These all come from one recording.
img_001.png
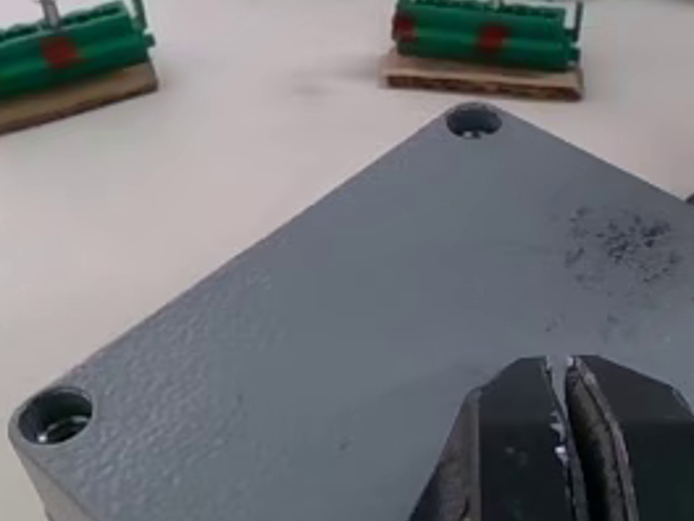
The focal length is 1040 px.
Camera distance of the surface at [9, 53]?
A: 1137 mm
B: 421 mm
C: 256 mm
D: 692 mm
C
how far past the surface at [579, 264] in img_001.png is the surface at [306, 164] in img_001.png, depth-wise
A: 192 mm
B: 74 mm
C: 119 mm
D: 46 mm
C
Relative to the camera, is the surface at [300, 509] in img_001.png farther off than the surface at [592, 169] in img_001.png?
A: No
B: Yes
A
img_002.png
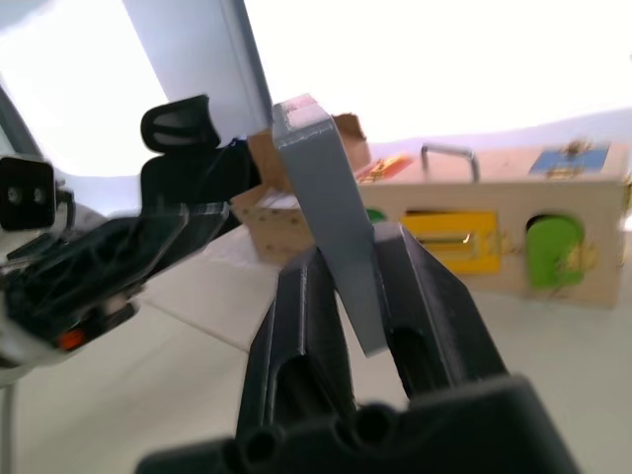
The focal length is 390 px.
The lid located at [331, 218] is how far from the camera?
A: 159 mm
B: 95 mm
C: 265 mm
B
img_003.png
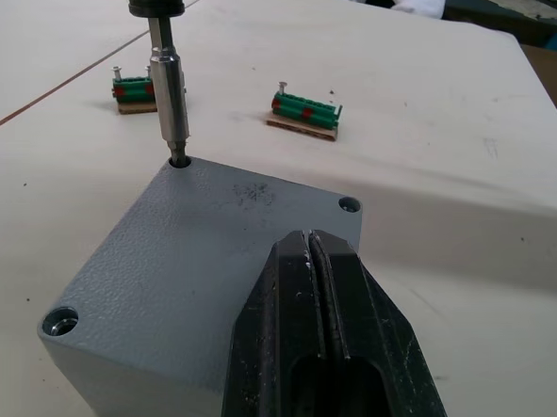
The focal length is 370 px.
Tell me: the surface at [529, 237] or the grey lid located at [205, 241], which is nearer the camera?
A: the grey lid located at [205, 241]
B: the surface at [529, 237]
A
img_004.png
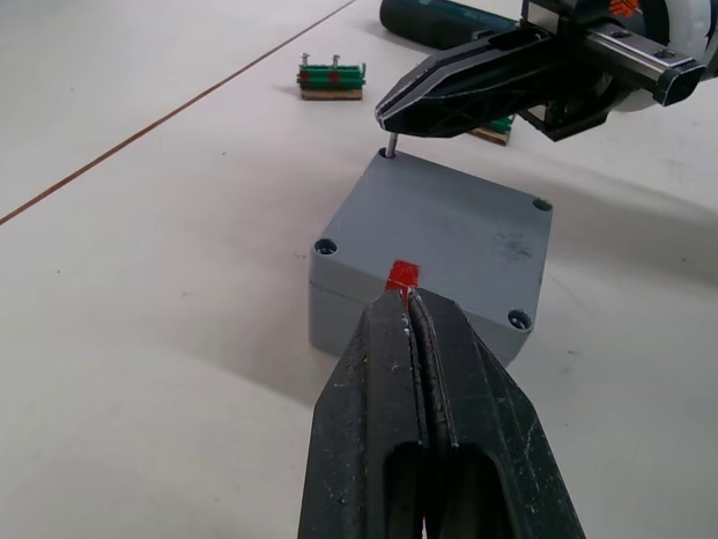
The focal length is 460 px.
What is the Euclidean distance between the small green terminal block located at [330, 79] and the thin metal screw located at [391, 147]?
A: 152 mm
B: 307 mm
A
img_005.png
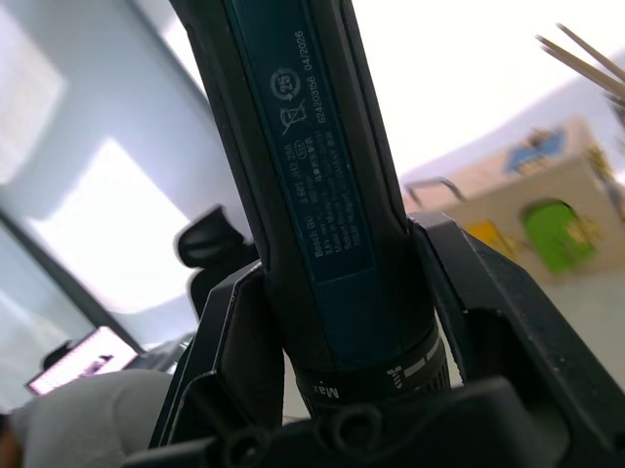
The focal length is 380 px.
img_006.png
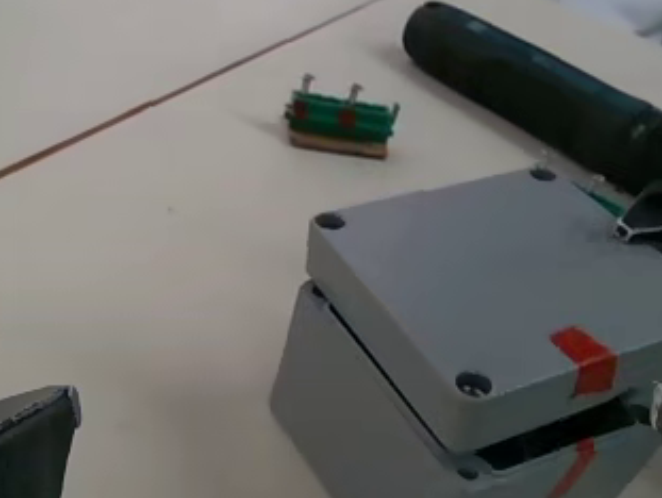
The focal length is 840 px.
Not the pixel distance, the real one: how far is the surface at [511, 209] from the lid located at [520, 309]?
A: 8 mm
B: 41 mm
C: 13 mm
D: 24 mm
B
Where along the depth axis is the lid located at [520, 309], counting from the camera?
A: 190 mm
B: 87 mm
A
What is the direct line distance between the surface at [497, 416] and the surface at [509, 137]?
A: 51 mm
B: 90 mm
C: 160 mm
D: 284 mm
D
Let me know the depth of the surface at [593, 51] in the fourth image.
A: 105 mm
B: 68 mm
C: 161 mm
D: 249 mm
C
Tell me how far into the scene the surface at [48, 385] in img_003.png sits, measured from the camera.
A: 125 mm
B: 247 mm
A
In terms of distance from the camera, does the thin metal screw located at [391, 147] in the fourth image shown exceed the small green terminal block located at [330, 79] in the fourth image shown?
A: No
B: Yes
A
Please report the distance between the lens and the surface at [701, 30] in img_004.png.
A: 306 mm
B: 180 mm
B
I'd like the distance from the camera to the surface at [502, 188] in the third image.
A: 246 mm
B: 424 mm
A
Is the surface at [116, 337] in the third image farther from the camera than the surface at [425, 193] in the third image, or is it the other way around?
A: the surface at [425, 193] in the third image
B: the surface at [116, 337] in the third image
A
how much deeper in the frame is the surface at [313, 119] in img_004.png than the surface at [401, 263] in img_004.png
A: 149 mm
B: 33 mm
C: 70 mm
A
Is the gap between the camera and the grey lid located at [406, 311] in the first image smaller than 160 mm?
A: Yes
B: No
A
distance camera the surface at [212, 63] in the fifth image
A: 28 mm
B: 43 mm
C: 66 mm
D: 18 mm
C
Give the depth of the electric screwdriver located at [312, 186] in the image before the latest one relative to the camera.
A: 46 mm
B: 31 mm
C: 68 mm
C
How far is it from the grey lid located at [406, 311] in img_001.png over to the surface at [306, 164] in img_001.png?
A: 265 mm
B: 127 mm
B
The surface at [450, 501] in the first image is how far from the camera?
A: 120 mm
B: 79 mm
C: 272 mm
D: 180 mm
B
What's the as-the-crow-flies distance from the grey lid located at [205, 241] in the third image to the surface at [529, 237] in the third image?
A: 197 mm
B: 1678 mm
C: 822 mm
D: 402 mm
A
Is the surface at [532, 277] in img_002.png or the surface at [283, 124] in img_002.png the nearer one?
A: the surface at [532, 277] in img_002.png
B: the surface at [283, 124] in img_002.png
B
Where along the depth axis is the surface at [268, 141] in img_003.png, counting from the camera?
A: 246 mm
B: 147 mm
A
